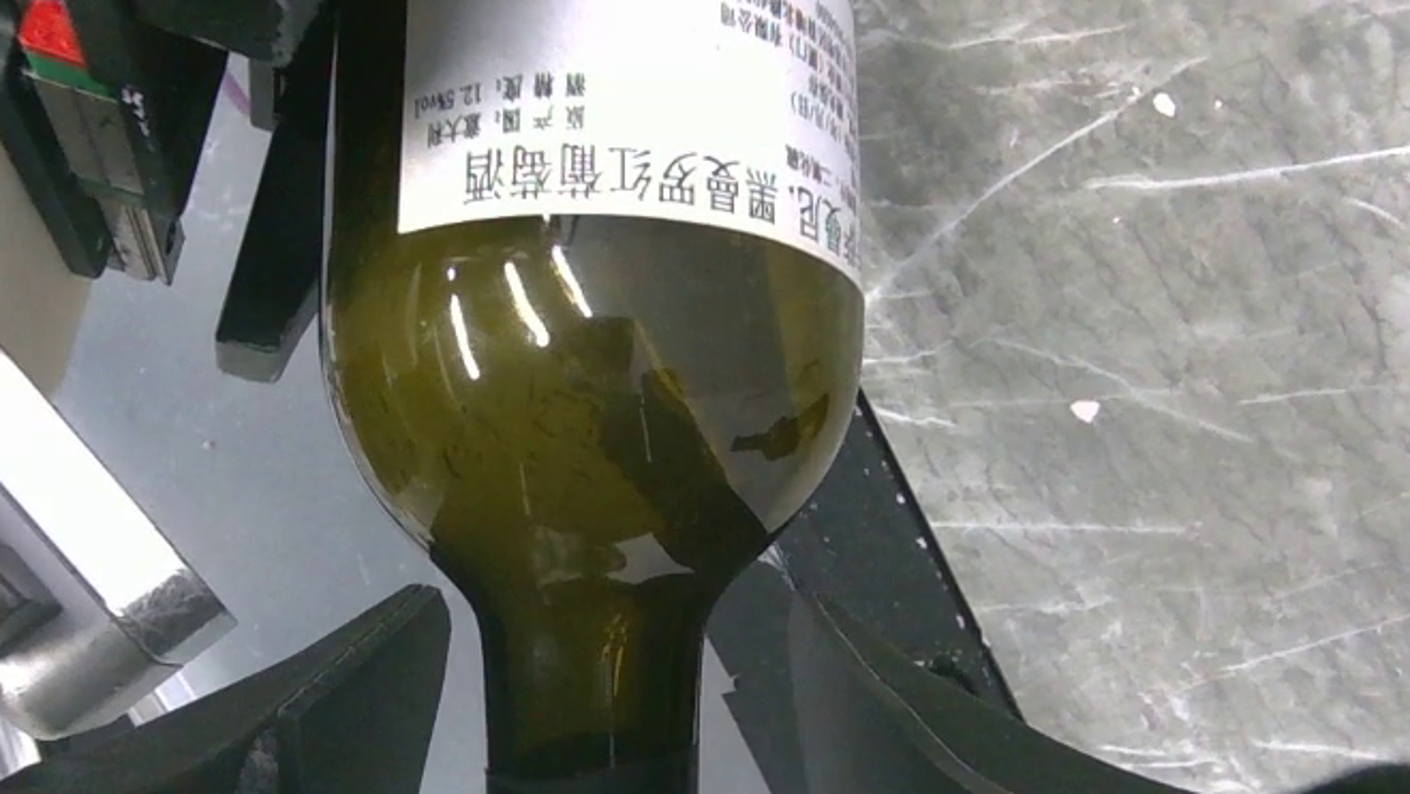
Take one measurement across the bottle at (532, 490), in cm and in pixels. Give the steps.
Actual size ≈ 5.6 cm
Edge pixels: (375, 490), (811, 490)
Apparent size = 811 - 375 = 436 px
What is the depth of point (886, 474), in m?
0.385
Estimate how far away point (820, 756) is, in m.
0.124
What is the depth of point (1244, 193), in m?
0.305
